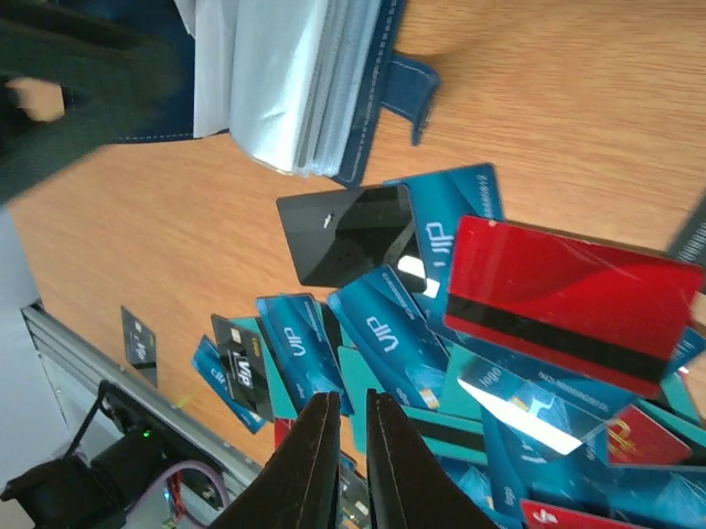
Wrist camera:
which nearer the spot at pixel <248, 245> or the spot at pixel <652, 438>	spot at pixel <652, 438>
more distant: the spot at pixel <378, 231> or the spot at pixel <650, 222>	spot at pixel <378, 231>
the spot at pixel <81, 468> z distance from camera (centimetres)	42
the spot at pixel <393, 136> depth estimate (centimetres)	19
camera-to-spot at pixel <432, 277> distance (centimetres)	20
straight-line distance the spot at pixel <432, 277> to the spot at pixel <248, 245> (centimetres)	13
